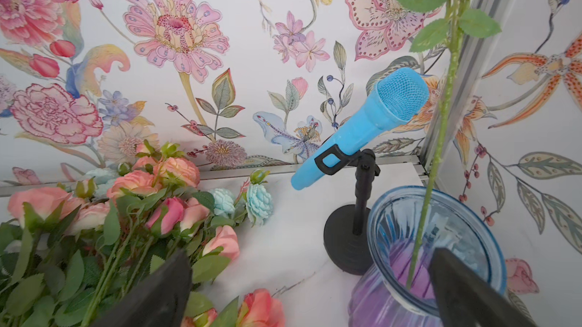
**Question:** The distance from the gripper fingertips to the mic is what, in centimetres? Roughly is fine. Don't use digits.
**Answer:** Eighteen centimetres

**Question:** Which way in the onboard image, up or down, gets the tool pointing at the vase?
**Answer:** Down

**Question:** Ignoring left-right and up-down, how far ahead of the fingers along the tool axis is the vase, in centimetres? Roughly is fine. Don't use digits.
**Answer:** Seven centimetres

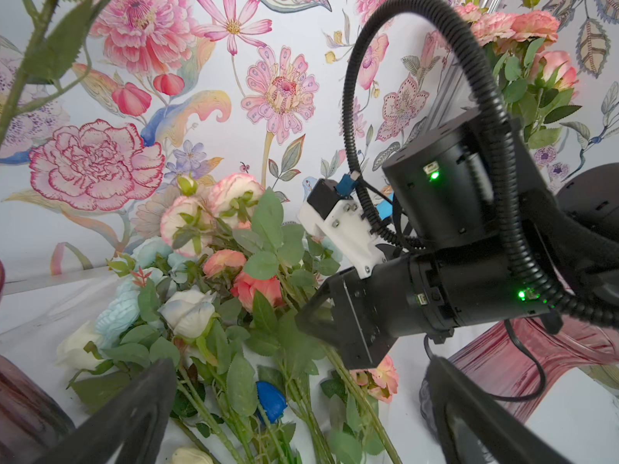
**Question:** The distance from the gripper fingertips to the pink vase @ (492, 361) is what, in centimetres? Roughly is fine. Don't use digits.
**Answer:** Thirty centimetres

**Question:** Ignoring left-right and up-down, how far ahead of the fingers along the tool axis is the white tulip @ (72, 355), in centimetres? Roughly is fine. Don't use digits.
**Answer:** Thirteen centimetres

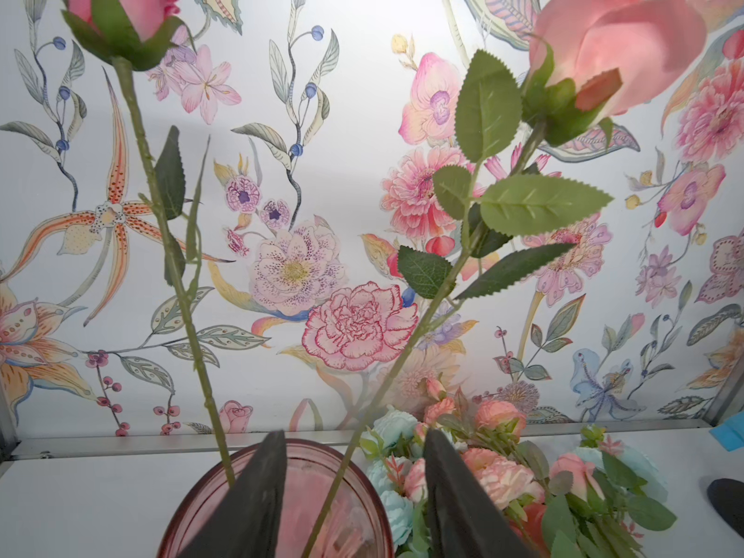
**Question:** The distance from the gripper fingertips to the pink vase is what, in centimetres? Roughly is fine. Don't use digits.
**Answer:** Nine centimetres

